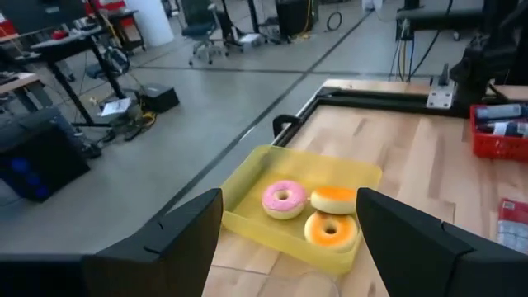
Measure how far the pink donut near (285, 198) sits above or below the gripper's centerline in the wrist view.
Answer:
down 20cm
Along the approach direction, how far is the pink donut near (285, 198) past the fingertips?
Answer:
35cm
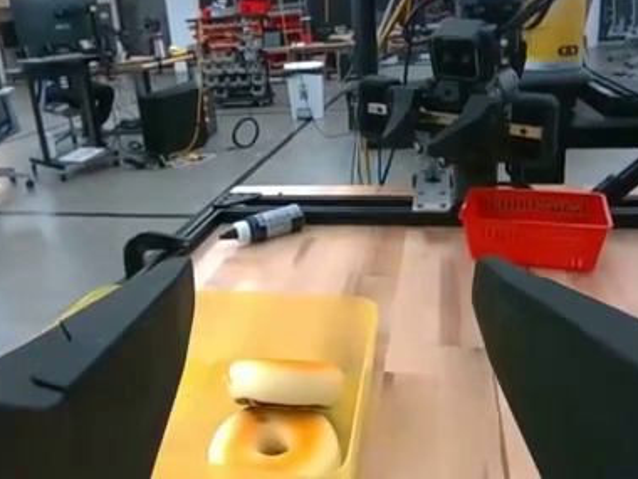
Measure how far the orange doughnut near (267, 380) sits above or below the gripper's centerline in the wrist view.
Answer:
down 19cm
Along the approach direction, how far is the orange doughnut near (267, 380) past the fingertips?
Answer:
19cm
